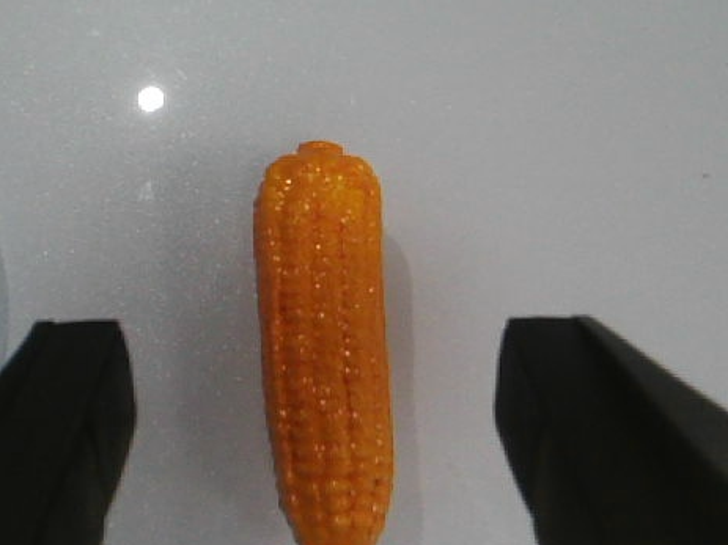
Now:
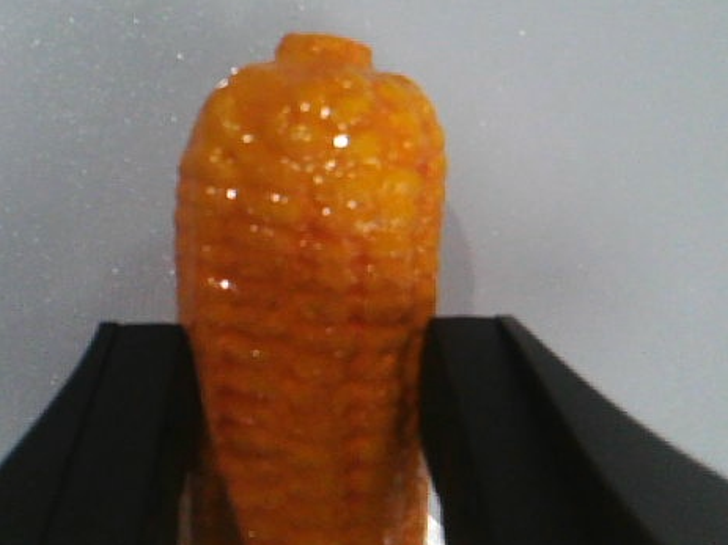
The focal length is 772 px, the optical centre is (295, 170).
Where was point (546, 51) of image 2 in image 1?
[453, 171]
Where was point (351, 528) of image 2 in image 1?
[350, 348]
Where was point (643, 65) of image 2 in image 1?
[504, 177]
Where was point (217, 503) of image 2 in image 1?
[290, 340]
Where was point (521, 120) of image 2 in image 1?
[442, 204]
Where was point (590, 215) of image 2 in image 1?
[481, 252]
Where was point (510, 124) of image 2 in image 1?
[436, 207]
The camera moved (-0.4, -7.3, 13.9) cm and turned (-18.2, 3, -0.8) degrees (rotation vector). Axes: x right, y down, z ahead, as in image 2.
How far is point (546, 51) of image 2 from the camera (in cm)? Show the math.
In image 1: (453, 171)
Lens distortion: small
With the camera's turn undone = (453, 171) rotated by (18.2, -3, 0.8) degrees = (420, -79)
Shift in y = -79 - 51 = -130 px
Pixels from centre = -79 - 170 = -249 px
Depth = (focal length * move down - pixels from centre * move ahead) / shift = (772 * (-7.3) - (-249) * 13.9) / (-130) = (-5635.6 - (-3461.1)) / (-130) = -2174.5 / (-130) = 16.7 cm
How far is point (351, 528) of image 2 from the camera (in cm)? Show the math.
In image 1: (350, 348)
Lens distortion: small
With the camera's turn undone = (350, 348) rotated by (18.2, -3, 0.8) degrees = (308, 100)
Shift in y = 100 - 528 = -428 px
Pixels from centre = 100 - 170 = -70 px
Depth = (focal length * move down - pixels from centre * move ahead) / shift = (772 * (-7.3) - (-70) * 13.9) / (-428) = (-5635.6 - (-973)) / (-428) = -4662.6 / (-428) = 10.9 cm
